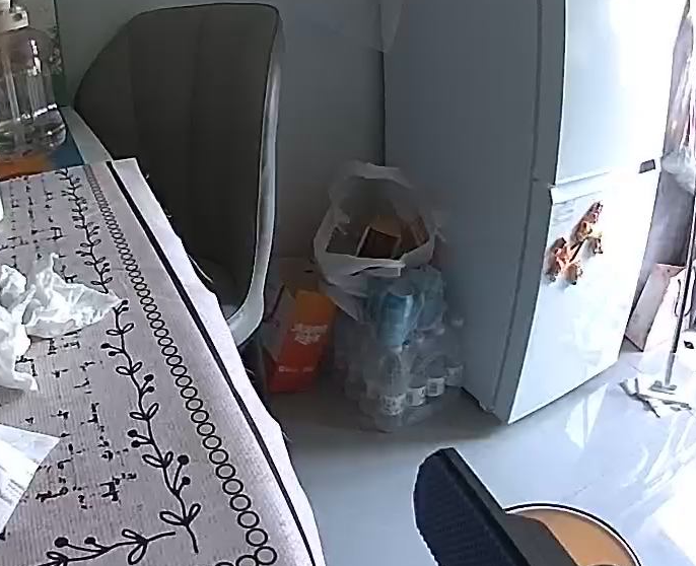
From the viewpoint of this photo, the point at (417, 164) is 144 centimetres away.
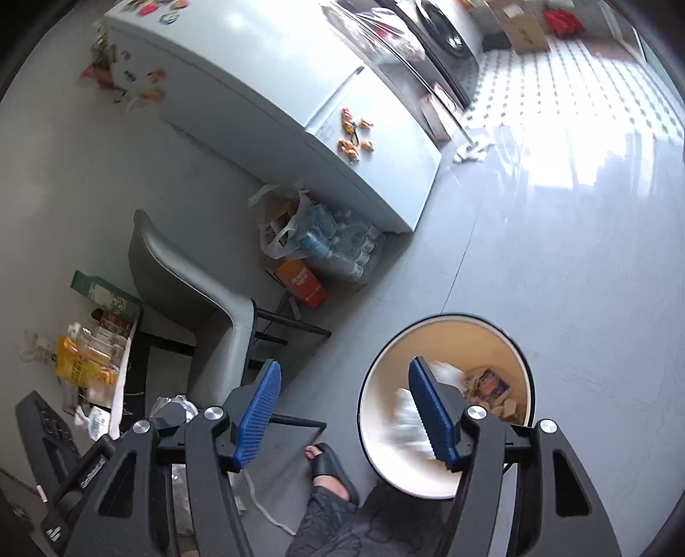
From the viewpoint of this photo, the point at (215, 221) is 104 centimetres away.
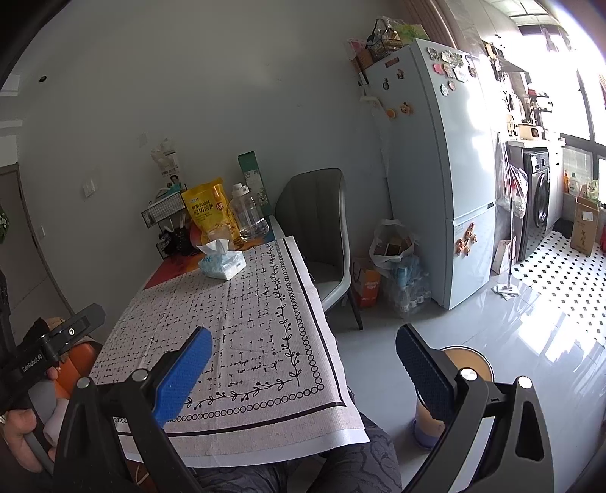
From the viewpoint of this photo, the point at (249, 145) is 112 centimetres away.
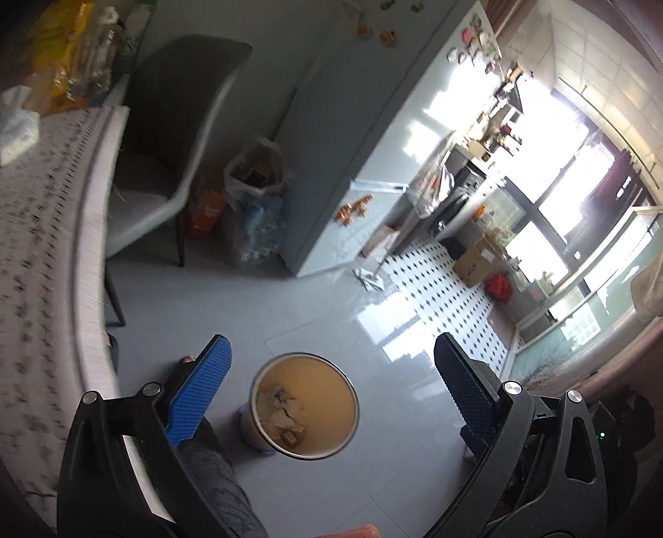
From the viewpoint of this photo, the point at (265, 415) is 60 centimetres away.
